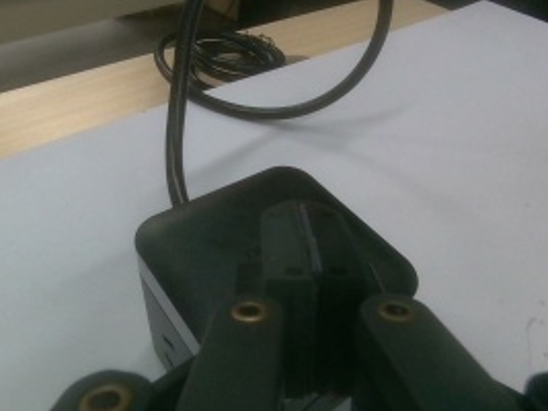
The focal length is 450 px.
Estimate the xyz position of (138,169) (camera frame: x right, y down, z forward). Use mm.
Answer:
(-69, -18, 224)

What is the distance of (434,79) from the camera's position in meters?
0.33

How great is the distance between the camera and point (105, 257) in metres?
0.18

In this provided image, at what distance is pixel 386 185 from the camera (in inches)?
9.28

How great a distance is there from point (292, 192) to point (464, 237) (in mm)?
125

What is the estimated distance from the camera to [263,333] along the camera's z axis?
0.07 metres

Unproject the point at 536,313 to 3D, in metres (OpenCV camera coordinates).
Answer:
(0.108, 0.044, 0.186)

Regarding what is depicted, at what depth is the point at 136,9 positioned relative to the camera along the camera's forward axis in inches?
57.05

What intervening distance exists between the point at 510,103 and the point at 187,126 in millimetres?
222

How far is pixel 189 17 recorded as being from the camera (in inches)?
7.05

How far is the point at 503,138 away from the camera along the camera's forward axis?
0.921ft

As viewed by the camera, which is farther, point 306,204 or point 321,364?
point 306,204

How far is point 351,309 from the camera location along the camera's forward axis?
79 mm

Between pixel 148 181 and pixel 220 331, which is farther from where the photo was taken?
pixel 148 181

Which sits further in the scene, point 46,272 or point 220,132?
point 220,132

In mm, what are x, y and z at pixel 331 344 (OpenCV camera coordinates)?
(10, 25, 79)

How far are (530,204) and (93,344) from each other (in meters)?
0.22

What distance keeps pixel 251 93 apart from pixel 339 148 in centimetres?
7.5

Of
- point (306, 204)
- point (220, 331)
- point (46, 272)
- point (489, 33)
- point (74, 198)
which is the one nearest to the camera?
point (220, 331)

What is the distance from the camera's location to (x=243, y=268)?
0.09m

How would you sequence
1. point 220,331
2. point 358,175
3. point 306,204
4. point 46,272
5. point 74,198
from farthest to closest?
1. point 358,175
2. point 74,198
3. point 46,272
4. point 306,204
5. point 220,331

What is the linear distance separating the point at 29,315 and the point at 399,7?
1.520 ft
